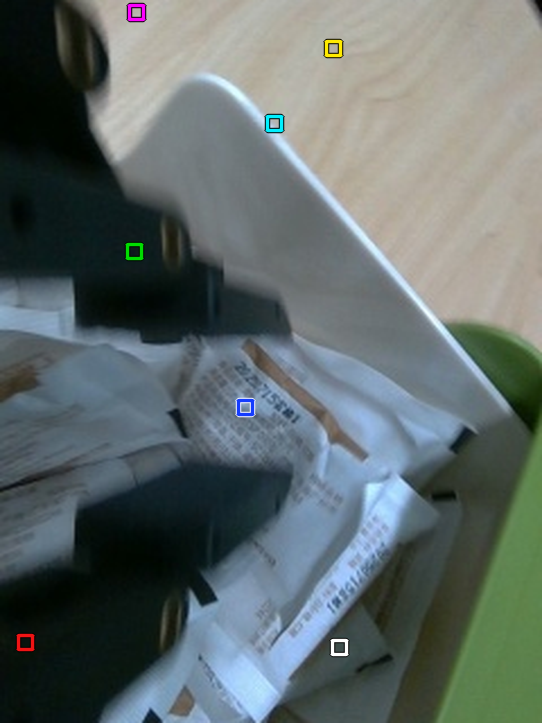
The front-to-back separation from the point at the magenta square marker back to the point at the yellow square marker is 5.3 cm.
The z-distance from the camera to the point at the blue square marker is 9.6 cm.
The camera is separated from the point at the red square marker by 4.8 cm.
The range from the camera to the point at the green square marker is 6.1 cm.
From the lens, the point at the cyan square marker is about 22.1 cm away.
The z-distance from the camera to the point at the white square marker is 11.7 cm.
